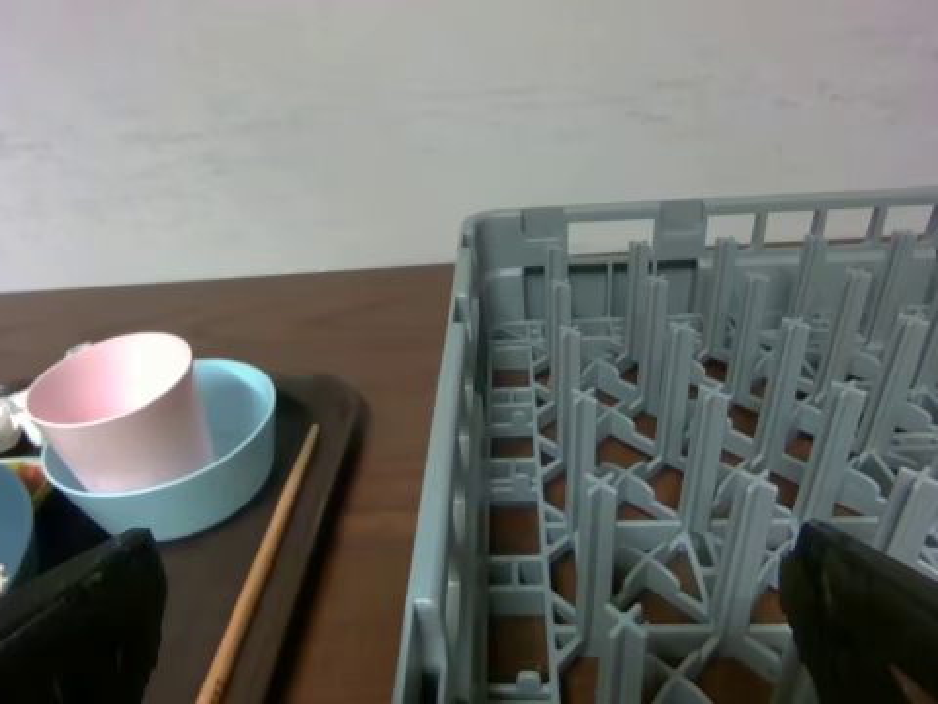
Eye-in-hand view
The light blue bowl at (180, 507) lies ahead of the gripper tips, along the gripper axis, by 0.176 m.
With the gripper as reference, the pink cup sits to the left.
The pink cup lies ahead of the gripper tips, along the gripper axis, by 0.172 m.
The side of the gripper that the light blue bowl at (180, 507) is on is the left.
